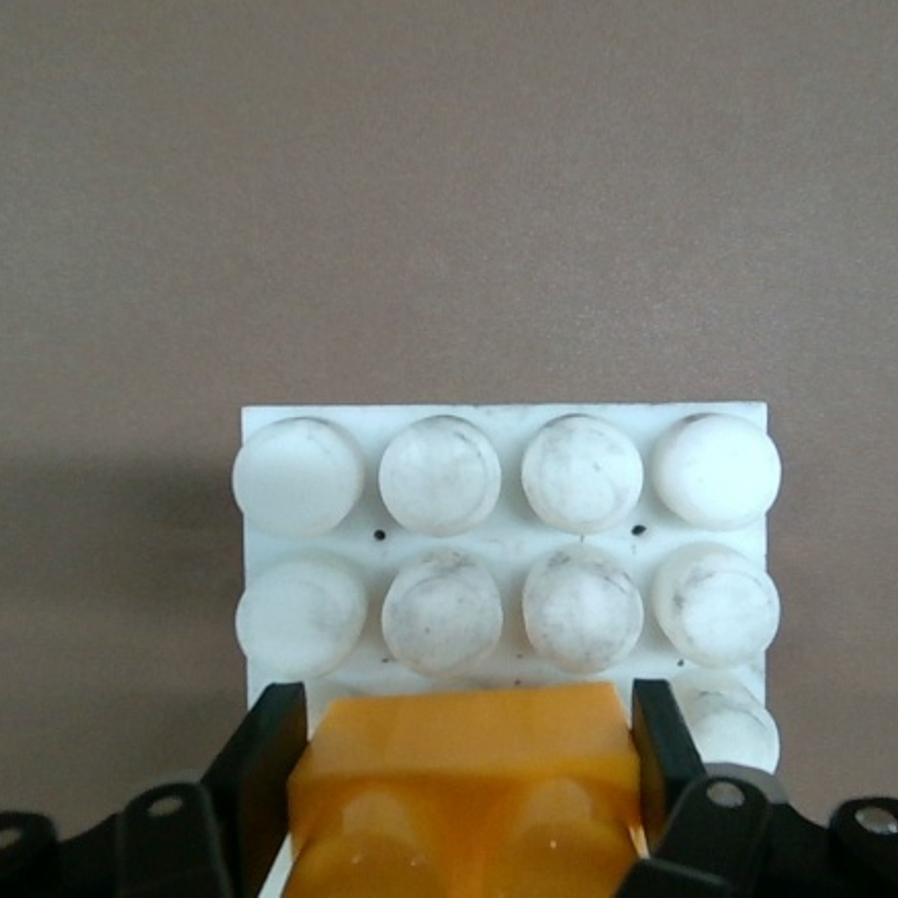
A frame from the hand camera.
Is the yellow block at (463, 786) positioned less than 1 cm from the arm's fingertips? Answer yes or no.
no
